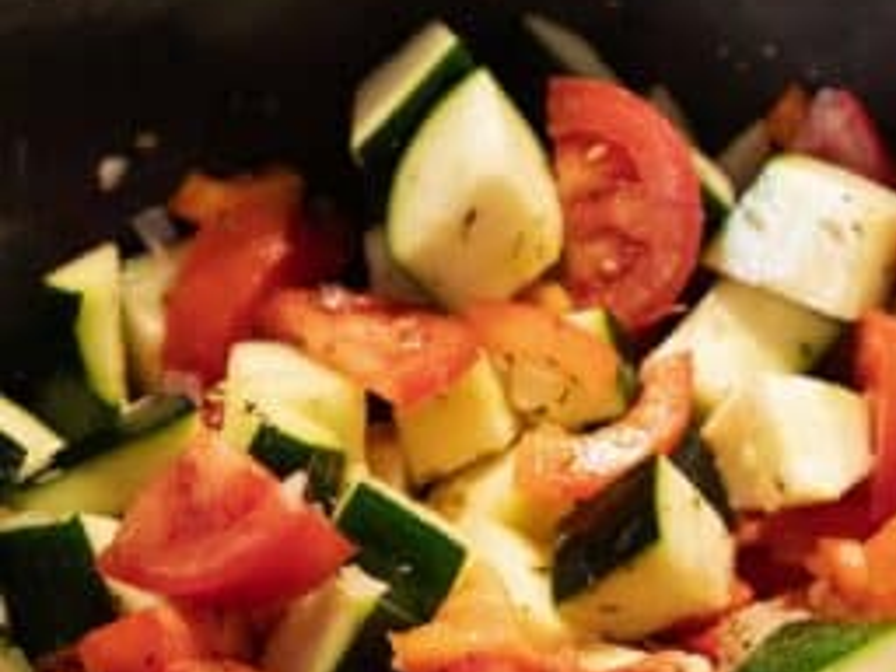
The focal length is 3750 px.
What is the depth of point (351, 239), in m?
0.736
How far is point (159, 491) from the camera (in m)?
0.656
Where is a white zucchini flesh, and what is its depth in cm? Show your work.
Position in the image: (474, 201)
Opposite edges: (470, 302), (477, 71)
Span in the image = sqrt((477 - 470)**2 + (302 - 71)**2) = 231 px
Actual span ~ 4.3 cm
Depth = focal length * actual span / span in the image = 3750 * 4.3 / 231 = 69.8 cm
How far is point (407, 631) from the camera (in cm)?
64.9
